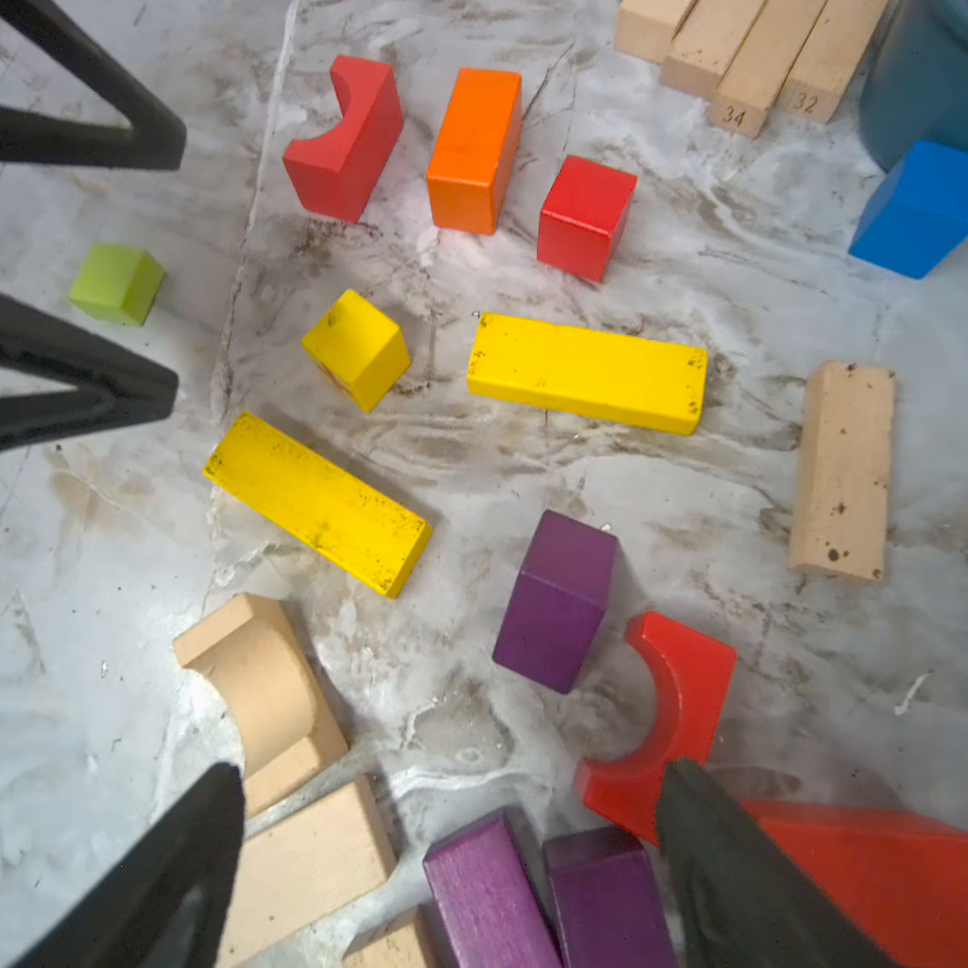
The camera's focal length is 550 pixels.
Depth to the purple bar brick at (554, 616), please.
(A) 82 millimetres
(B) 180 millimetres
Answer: B
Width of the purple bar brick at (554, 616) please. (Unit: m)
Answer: 0.030 metres
